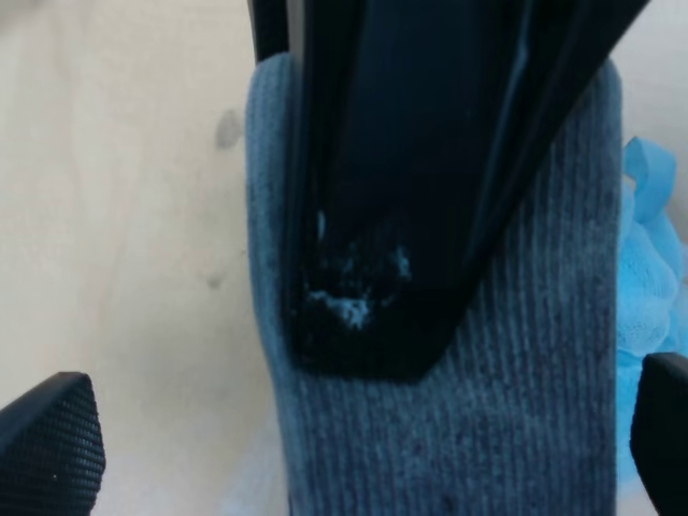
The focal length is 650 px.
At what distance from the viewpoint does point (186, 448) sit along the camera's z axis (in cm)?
38.0

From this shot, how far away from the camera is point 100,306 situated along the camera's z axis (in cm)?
40.6

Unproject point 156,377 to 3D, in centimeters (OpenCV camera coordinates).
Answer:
(-11.3, 7.0, 39.0)

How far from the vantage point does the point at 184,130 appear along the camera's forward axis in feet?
1.333

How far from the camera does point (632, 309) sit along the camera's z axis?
236 mm

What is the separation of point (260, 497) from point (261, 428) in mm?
37

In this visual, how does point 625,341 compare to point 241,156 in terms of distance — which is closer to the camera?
point 625,341

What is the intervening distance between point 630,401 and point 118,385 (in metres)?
0.287

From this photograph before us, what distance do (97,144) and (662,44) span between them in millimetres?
331

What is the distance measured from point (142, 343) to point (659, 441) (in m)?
0.335

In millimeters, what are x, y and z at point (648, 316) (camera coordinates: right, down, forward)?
(107, 20, 235)

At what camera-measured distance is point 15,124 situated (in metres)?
0.439

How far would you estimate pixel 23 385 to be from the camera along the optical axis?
413 millimetres

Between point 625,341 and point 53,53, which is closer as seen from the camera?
point 625,341

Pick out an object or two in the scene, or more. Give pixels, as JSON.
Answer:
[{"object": "felt", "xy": [505, 431]}]

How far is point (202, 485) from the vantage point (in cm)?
37.4

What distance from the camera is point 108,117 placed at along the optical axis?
0.421 m
